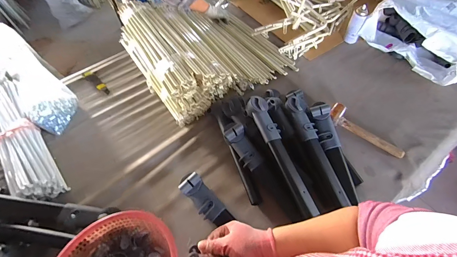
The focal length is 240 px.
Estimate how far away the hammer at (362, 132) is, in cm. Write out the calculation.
Opposite edges: (332, 106), (401, 158)
Real size parallel to the image plane: about 28.6 cm
Apparent size = sqrt((401 - 332)^2 + (158 - 106)^2) = 86 px
Depth = focal length * real size / apparent size = 240 * 28.6 / 86 = 79.8 cm
